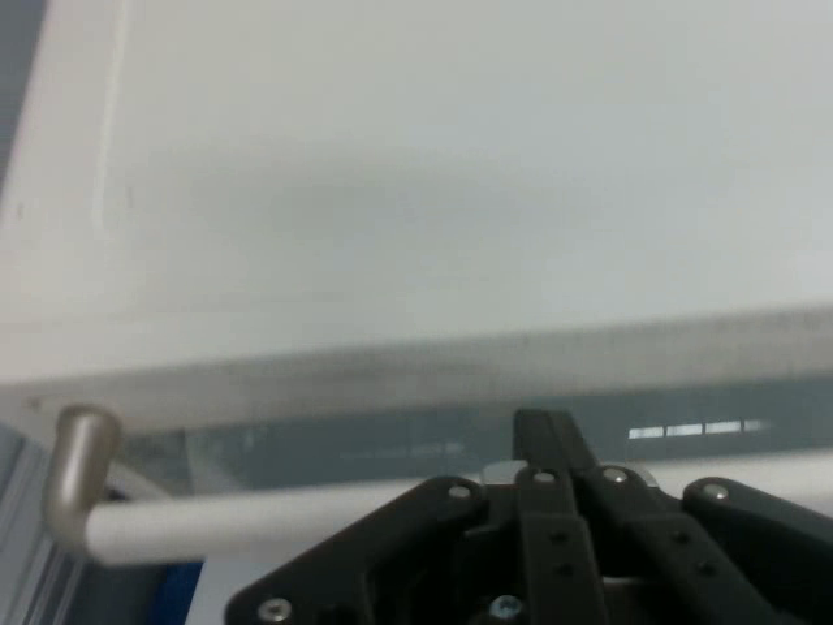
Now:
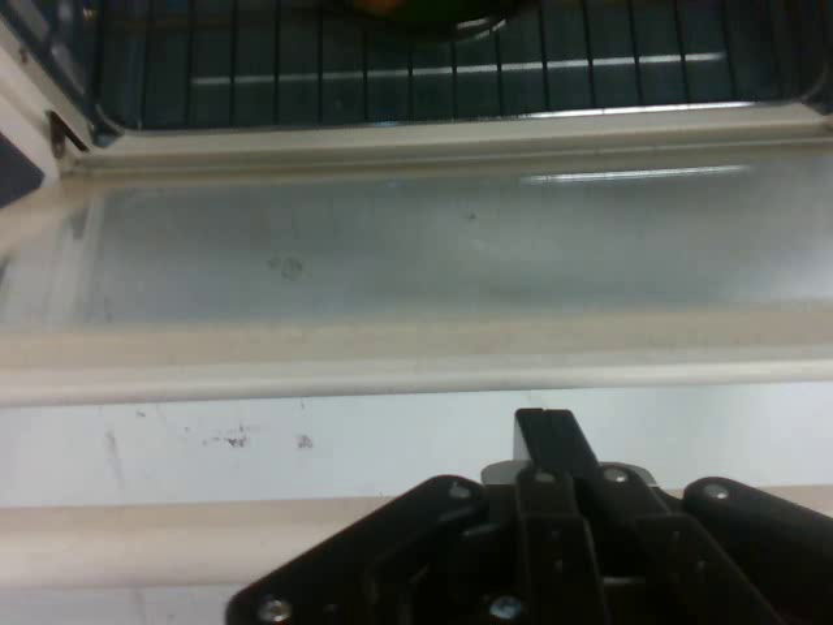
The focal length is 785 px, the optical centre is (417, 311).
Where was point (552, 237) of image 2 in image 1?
hidden
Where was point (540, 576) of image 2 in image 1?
on the gripper
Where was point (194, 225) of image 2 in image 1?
hidden
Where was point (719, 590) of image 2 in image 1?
on the gripper
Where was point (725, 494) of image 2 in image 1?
on the gripper
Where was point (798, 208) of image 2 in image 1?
out of view
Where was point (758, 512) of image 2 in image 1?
on the gripper
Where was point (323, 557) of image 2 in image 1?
on the gripper
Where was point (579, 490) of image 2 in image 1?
on the gripper
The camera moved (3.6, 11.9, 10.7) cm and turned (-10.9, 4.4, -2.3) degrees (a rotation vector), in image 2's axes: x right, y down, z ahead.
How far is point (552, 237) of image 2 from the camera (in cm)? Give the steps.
In image 1: hidden, so can't triangulate
Depth ~ 43.0 cm
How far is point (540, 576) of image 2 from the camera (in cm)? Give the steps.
In image 1: it moves with the camera, so can't triangulate
Depth ~ 10.1 cm
